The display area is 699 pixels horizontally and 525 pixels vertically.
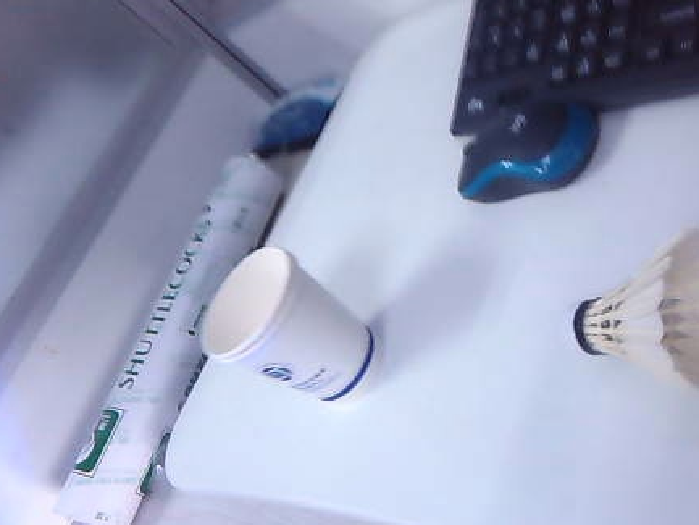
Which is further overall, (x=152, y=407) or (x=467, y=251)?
(x=152, y=407)

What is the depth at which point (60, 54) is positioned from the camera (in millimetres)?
799

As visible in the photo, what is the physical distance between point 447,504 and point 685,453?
0.403 feet

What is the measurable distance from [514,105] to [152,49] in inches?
21.06

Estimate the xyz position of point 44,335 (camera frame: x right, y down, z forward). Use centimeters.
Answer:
(-30.5, 7.4, 76.1)

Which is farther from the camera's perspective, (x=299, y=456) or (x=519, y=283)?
(x=299, y=456)

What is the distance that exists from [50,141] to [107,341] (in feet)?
0.700

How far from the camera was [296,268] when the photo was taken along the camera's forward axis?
0.415 metres

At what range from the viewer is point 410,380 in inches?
16.91

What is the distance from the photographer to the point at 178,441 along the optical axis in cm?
59.1

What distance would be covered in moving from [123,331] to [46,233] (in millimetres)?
126

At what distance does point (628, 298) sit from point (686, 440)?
0.204 feet

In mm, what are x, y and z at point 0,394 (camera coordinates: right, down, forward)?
(-336, 129, 735)

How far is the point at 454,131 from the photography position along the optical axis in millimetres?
517

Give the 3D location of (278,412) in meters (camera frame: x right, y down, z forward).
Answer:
(-0.050, 0.105, 0.512)

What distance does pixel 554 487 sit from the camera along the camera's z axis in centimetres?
32.0

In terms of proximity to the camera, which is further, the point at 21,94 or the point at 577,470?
the point at 21,94

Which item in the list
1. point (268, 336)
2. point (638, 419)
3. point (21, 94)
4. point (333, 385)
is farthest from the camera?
point (21, 94)

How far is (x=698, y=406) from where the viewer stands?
29.0 centimetres

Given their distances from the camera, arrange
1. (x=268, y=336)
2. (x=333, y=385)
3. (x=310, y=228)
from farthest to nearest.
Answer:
(x=310, y=228) → (x=333, y=385) → (x=268, y=336)

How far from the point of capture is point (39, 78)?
2.581 ft

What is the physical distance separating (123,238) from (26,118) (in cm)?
14.7

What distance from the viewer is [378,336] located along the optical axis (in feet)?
1.558
